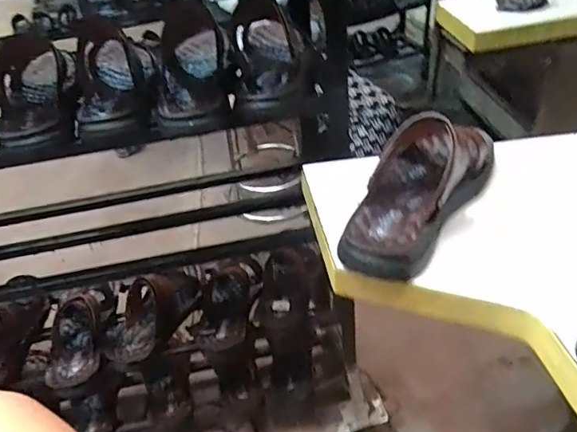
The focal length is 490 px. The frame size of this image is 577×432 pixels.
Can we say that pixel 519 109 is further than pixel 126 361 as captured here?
Yes

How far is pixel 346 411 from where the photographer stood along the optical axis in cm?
103.8

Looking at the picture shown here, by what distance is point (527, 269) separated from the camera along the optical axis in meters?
0.548

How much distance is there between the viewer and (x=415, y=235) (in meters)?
0.472

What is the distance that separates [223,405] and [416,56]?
6.031ft

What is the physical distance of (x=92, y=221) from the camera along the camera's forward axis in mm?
915

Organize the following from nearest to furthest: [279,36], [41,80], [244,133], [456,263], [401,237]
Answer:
[401,237], [456,263], [41,80], [279,36], [244,133]

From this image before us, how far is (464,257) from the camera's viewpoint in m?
0.533

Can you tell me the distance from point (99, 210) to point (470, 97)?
5.155 ft

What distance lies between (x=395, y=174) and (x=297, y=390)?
62.9 cm

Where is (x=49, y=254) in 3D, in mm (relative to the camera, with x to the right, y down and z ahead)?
(-413, 67, 831)

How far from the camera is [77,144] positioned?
61.0 cm

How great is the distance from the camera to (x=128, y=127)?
59.6 centimetres

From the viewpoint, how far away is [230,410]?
1.070 m

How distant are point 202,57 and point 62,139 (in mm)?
261

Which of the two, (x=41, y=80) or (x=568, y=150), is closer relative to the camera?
(x=568, y=150)

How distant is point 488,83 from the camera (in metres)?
1.639

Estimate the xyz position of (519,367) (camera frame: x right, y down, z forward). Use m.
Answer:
(0.548, 0.360, 1.171)

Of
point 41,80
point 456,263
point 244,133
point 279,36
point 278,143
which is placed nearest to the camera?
point 456,263

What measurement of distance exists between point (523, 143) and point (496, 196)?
112mm

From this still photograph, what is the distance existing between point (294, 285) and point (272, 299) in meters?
0.053

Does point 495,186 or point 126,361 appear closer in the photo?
point 495,186

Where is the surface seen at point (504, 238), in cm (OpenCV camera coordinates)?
(24.2, 2.6, 55.4)
